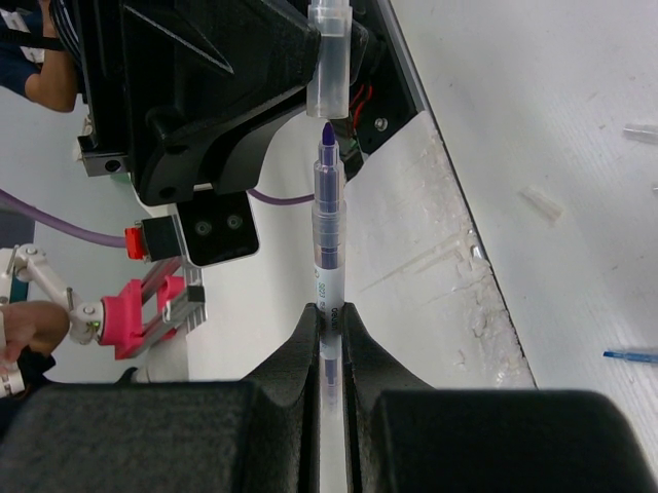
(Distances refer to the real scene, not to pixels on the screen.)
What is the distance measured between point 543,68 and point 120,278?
223.4 cm

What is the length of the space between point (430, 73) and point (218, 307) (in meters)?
0.48

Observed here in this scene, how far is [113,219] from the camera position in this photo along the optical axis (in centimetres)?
214.1

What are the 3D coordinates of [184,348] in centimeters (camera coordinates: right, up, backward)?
(-29.8, -18.8, -78.6)

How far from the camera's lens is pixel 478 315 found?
316 millimetres

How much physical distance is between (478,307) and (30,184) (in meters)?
2.35

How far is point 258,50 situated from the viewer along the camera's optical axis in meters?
0.09

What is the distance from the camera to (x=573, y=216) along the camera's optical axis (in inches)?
10.79

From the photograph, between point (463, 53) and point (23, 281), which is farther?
point (23, 281)

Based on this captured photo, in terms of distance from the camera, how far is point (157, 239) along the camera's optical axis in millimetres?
215

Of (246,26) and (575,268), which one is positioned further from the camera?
(575,268)

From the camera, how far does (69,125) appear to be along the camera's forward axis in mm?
2141

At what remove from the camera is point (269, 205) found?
0.57 meters

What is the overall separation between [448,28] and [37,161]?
231.7 centimetres

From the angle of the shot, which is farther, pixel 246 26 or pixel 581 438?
pixel 246 26

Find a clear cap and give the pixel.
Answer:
[331, 62]

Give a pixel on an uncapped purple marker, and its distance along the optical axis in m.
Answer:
(329, 235), 0.121 m

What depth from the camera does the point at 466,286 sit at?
32.6 cm

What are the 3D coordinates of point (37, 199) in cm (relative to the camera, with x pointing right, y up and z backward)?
(-148.1, 26.2, -197.5)

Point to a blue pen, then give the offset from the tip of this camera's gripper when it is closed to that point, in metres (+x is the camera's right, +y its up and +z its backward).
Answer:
(628,355), offset (0.178, -0.045, -0.092)
